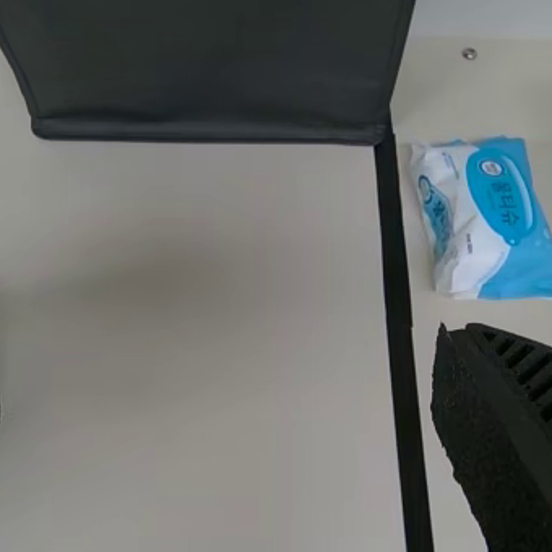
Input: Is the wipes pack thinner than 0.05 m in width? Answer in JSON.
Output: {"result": false}
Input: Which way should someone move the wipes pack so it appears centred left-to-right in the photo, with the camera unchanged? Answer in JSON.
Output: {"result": "left"}
